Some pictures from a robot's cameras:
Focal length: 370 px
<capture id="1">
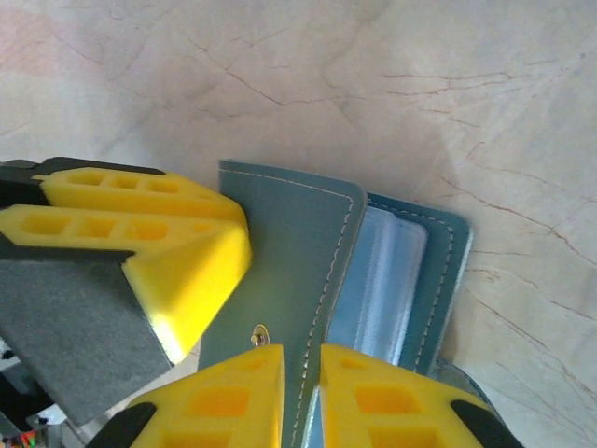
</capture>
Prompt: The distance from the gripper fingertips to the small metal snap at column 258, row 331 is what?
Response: Approximately 2.4 cm.

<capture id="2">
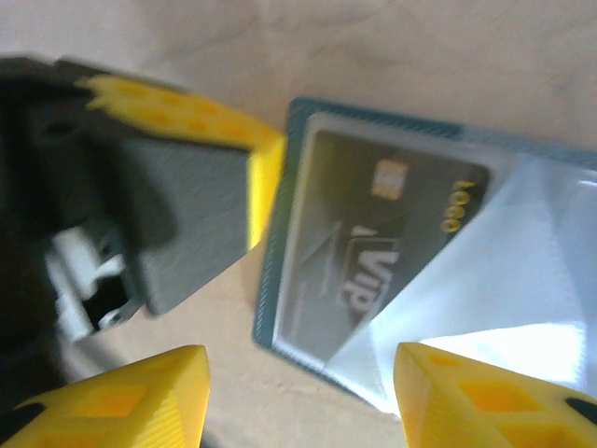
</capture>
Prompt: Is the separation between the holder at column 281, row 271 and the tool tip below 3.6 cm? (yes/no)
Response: No.

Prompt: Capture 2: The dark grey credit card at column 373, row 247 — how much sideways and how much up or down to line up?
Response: Right 2.6 cm, up 0.9 cm.

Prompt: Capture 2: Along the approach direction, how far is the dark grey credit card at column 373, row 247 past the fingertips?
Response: Approximately 4.4 cm.

